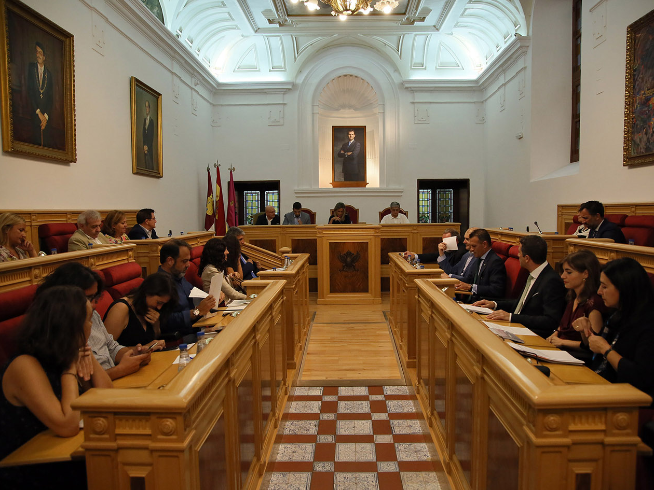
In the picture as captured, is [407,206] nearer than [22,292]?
No

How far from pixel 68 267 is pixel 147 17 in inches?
277

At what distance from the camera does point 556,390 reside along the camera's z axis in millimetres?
1293

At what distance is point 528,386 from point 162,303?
2.29 m

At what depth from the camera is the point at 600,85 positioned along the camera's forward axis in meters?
6.58

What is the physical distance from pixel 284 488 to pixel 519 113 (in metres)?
9.21

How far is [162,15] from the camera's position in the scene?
8.38 meters

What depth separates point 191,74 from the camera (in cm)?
1023

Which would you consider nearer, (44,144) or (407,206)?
(44,144)

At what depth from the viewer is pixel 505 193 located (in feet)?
34.3

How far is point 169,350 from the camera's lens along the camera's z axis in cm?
277

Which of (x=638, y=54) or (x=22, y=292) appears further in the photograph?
(x=638, y=54)

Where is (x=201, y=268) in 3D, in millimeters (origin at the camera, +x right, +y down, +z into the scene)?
(-1322, 251, 4484)

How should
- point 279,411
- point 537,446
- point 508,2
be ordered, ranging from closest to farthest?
point 537,446
point 279,411
point 508,2

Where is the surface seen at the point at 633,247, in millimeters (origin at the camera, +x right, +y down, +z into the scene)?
(2247, 15, 3017)

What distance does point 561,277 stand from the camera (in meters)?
2.71

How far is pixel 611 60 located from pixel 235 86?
9058mm

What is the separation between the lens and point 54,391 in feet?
5.66

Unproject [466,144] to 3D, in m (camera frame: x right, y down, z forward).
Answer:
(4.04, -2.90, 12.03)

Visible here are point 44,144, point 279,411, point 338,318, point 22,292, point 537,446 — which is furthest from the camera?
point 338,318

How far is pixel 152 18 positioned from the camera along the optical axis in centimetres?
772

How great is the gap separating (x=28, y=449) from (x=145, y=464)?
553mm

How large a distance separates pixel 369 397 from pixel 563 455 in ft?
8.65
